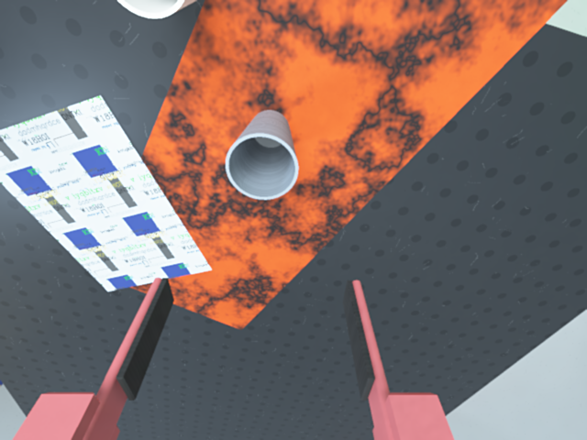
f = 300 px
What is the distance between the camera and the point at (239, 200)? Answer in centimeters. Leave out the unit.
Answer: 43.0
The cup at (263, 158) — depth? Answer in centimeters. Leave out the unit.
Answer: 35.8
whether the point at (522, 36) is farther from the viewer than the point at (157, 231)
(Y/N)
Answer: N
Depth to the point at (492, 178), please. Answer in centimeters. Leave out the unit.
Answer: 40.5
